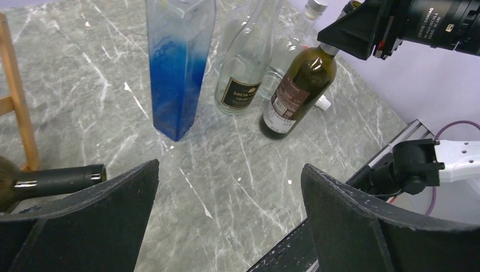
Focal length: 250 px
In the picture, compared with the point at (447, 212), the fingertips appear higher.
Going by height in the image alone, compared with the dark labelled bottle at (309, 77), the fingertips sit lower.
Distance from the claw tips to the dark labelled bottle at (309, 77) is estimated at 28 cm.
